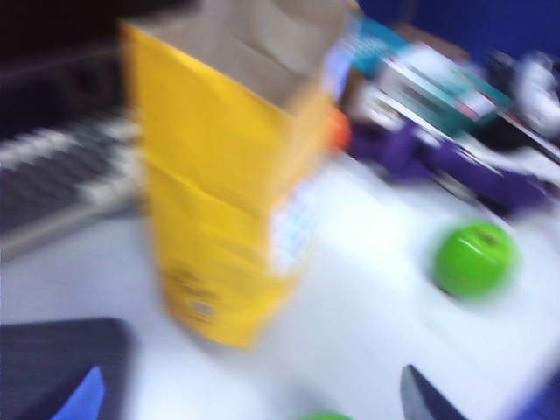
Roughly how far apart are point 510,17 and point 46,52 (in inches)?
30.55

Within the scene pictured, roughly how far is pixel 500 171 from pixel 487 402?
0.272 m

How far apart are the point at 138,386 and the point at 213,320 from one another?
0.286 ft

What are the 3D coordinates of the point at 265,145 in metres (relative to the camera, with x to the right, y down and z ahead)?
(-0.010, -0.031, 0.189)

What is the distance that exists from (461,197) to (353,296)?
0.716ft

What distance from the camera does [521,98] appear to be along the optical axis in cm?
56.2

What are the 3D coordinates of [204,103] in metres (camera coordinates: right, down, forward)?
(-0.040, -0.051, 0.190)

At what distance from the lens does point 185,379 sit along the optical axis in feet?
1.118

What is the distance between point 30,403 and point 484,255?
39.6cm

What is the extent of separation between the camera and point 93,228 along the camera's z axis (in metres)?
0.447

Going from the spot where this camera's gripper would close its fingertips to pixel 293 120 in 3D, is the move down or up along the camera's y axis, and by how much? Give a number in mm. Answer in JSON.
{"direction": "up", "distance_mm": 80}

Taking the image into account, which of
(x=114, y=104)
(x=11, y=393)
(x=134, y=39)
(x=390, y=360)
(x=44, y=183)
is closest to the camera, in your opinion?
(x=134, y=39)

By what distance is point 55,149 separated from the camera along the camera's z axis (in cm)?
47.7

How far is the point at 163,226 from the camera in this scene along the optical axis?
0.890ft

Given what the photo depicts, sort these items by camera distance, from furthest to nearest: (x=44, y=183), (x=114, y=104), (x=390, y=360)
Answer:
(x=114, y=104) → (x=44, y=183) → (x=390, y=360)

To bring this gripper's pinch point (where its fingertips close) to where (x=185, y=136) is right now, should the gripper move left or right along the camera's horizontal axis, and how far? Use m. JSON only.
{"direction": "left", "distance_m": 0.044}

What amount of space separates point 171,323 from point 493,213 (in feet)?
1.322

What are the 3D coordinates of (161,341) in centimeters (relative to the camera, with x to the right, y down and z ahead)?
(-11.4, 11.9, 36.2)

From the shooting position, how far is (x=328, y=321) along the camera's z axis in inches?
15.20

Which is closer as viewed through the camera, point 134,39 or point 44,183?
point 134,39

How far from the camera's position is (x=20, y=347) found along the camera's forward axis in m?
0.325

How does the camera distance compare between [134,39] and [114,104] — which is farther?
[114,104]

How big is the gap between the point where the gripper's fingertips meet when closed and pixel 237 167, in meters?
0.126

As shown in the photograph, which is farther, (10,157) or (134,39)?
(10,157)

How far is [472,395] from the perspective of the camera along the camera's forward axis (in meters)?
0.345

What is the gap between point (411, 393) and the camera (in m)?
0.087

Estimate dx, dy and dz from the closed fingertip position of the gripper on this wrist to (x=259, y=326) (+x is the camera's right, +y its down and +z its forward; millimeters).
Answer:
(-16, 65, 257)
